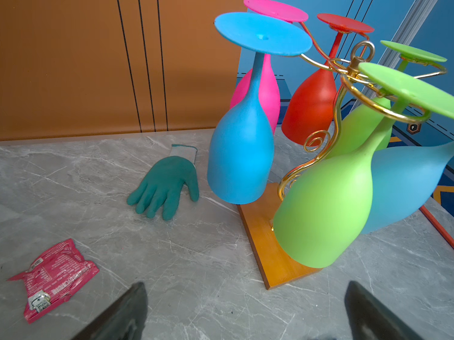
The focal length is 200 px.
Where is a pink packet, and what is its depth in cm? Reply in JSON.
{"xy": [59, 272], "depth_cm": 30.4}
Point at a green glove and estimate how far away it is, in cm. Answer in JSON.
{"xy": [172, 172], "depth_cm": 46.8}
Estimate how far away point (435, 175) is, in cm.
19.3
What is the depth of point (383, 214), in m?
0.224
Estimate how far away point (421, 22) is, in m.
0.666
